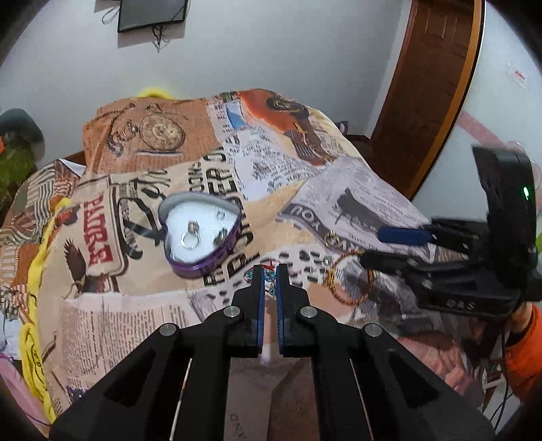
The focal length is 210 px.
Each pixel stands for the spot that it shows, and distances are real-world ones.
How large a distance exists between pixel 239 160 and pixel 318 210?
181 mm

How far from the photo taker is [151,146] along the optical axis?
1.377 feet

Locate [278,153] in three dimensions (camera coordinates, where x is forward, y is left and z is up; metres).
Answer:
(0.375, -0.013, 0.120)

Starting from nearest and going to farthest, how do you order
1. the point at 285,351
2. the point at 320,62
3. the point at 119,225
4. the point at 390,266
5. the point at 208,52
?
the point at 285,351
the point at 390,266
the point at 119,225
the point at 208,52
the point at 320,62

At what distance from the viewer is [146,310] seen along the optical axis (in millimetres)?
163

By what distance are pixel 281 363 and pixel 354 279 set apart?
0.108 meters

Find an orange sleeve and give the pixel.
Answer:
(523, 356)

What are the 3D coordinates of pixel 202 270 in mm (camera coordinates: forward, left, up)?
(208, 73, -55)

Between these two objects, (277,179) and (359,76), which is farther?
(359,76)

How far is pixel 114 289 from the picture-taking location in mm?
165

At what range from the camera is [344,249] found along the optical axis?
0.724ft

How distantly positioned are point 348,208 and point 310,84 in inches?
60.39

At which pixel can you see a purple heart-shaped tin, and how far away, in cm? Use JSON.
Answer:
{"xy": [203, 233], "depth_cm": 22.3}

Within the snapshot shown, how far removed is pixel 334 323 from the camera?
0.237 feet

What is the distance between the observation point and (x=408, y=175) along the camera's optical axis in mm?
1648

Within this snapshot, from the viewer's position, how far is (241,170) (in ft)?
1.093

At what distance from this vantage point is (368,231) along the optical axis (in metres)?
0.256

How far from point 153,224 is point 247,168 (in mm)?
176
